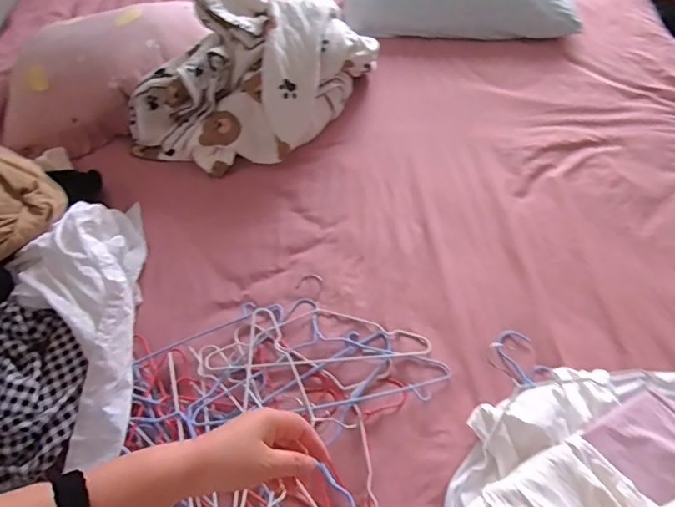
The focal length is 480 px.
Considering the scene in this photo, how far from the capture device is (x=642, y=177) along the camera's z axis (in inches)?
42.16

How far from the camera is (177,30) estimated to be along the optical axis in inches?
48.63

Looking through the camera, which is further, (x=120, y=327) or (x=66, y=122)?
(x=66, y=122)

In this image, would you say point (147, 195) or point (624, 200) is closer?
point (624, 200)

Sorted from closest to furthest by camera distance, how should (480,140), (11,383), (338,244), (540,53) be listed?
1. (11,383)
2. (338,244)
3. (480,140)
4. (540,53)

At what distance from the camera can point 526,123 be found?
1172mm

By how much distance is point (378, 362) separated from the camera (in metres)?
0.887

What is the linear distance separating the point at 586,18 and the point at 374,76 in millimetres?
677

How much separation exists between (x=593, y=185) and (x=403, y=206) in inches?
17.10

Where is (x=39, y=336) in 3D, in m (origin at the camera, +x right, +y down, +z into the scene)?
(-0.503, 0.136, 0.847)

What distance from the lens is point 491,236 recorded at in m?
1.018

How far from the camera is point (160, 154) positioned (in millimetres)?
1164

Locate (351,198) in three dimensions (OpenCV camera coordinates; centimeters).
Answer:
(3.4, -12.8, 108.3)

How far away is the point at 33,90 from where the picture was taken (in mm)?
1179

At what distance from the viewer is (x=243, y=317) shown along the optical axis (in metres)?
0.943

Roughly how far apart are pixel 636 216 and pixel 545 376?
0.438 m

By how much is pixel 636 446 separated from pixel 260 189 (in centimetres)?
84.8

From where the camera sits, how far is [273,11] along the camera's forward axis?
1088 mm

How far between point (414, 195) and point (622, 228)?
1.449ft

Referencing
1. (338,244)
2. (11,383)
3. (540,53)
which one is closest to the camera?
(11,383)

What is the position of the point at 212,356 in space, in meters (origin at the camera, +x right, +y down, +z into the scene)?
(-0.223, 0.181, 0.892)

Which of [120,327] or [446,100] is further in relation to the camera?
[446,100]

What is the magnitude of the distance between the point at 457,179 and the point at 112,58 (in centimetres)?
89.6
